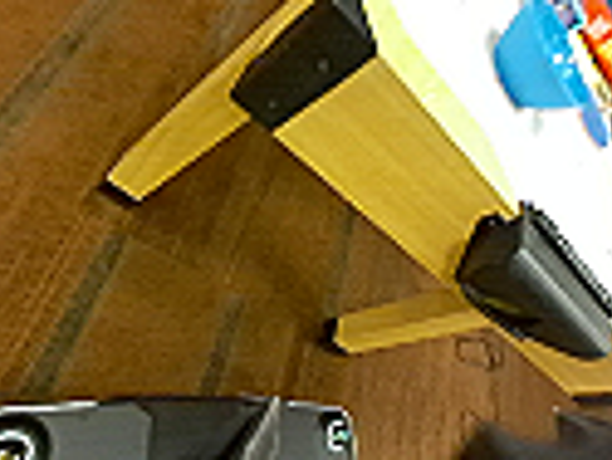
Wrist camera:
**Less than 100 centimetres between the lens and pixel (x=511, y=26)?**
yes

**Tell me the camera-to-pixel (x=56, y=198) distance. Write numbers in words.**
ninety-three centimetres

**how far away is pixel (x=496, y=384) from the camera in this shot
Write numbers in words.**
one hundred seventy-one centimetres

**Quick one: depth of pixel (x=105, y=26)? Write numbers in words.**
one hundred ten centimetres

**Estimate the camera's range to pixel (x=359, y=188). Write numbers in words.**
forty-six centimetres

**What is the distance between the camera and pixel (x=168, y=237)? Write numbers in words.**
one hundred five centimetres

